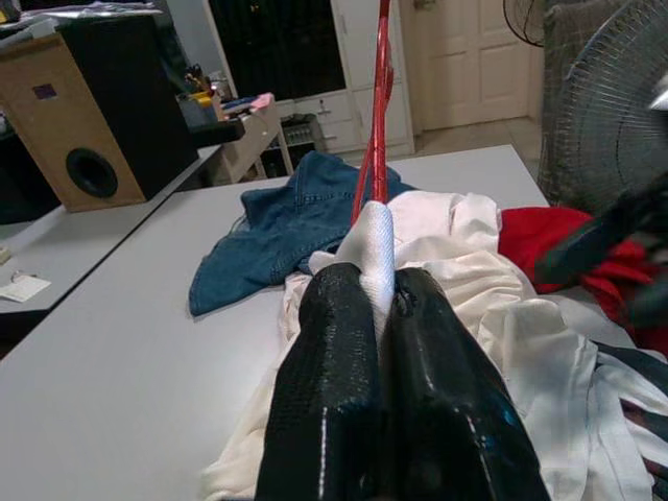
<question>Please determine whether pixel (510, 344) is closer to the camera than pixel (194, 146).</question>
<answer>yes</answer>
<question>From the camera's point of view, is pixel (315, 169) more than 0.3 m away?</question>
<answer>yes</answer>
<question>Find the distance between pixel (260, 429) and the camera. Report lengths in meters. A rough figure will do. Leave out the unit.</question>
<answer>0.30</answer>
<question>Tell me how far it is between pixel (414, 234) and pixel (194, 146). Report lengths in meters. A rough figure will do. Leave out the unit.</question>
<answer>0.83</answer>
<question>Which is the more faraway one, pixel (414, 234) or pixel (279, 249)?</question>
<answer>pixel (279, 249)</answer>
